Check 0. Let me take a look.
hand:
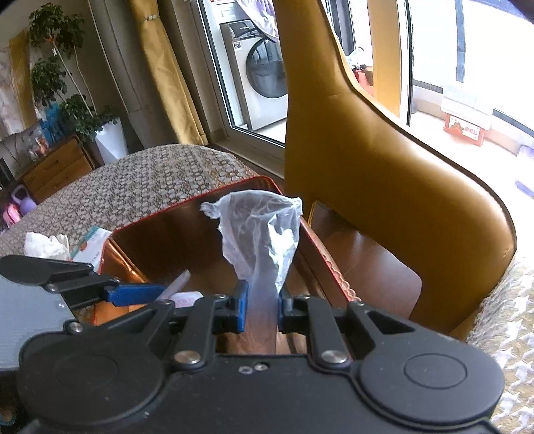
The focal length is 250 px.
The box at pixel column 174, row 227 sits 24 centimetres from the camera.
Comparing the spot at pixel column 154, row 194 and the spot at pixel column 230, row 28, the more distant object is the spot at pixel column 230, row 28.
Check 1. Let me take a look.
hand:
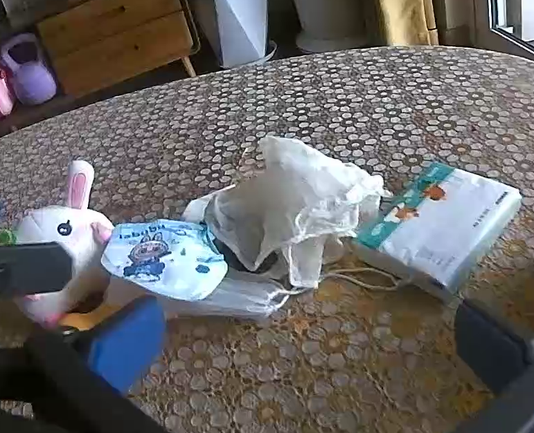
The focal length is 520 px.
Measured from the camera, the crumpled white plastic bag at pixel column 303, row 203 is 37 centimetres away.
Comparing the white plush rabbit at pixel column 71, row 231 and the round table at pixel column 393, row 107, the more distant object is the round table.
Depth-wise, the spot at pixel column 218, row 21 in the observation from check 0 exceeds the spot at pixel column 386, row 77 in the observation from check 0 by 57 centimetres.
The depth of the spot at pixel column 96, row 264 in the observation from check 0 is 25 centimetres.
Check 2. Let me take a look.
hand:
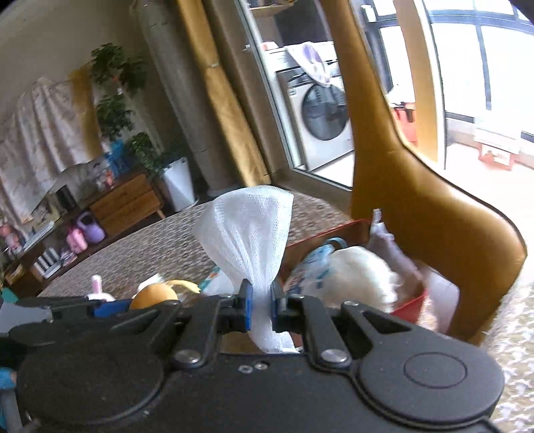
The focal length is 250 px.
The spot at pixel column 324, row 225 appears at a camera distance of 50 centimetres.
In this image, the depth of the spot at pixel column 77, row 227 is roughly 155 centimetres.
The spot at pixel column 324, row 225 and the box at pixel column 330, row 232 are 12 centimetres apart.
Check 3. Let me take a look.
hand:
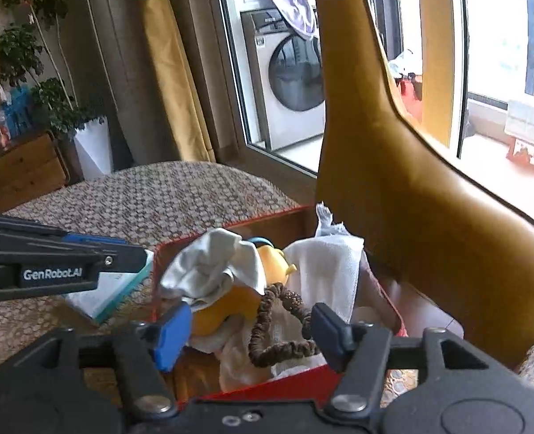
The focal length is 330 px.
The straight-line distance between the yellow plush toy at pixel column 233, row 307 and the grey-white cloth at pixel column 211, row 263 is 4 centimetres.
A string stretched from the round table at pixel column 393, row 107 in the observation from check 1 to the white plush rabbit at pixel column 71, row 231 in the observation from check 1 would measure 36 centimetres.
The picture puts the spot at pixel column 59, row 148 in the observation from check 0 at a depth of 114 centimetres.
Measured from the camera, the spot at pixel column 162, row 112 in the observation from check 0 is 140 centimetres away.
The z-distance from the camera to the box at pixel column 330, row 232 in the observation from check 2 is 38 centimetres.
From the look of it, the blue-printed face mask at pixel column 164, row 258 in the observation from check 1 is 36 centimetres from the camera.
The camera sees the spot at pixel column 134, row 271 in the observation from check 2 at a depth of 58 centimetres.
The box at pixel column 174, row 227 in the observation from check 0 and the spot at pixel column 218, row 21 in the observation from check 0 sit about 151 centimetres from each other.
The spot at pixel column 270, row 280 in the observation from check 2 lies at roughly 13 centimetres from the camera.
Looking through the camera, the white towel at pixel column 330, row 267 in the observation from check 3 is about 25 centimetres away.
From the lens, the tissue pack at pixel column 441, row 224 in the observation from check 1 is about 36 centimetres away.
